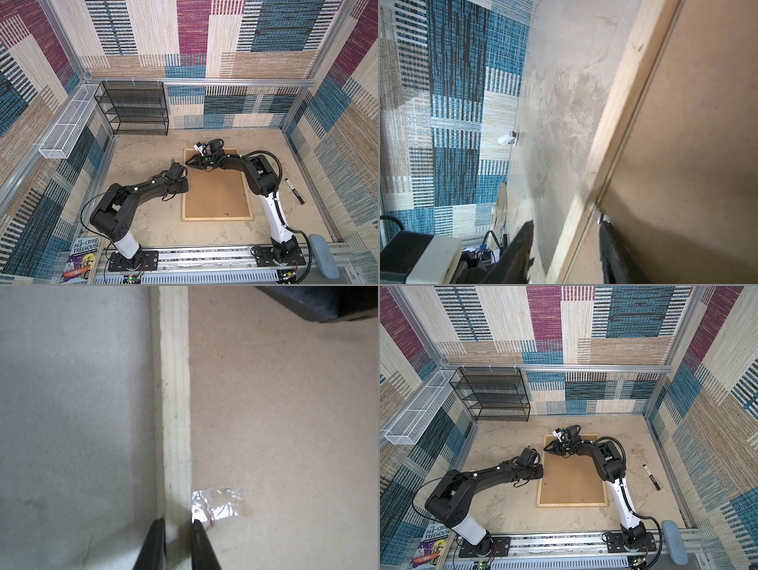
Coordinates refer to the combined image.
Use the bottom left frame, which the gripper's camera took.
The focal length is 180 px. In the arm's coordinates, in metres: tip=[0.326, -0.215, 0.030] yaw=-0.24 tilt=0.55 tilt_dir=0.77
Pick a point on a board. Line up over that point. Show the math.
Board: pixel (176, 437)
Spot straight below the gripper: (175, 531)
Error right in the picture ~ -0.001 m
Error up in the picture ~ 0.046 m
Picture right, in the arm's axes = (cos(yaw), sin(yaw)) = (cos(-0.24), sin(-0.24)) = (0.971, -0.238)
Picture up, in the arm's axes = (-sin(yaw), cos(yaw)) = (0.238, 0.971)
Move = error right * picture right + error up * picture up = -0.001 * (0.971, -0.238) + 0.046 * (0.238, 0.971) = (0.010, 0.045) m
Target = tip + move = (0.326, -0.215) + (0.010, 0.045) = (0.336, -0.170) m
Length of the move = sqrt(0.010**2 + 0.045**2) = 0.046 m
Lined up before the move (within 0.02 m)? 0.046 >= 0.02, so no
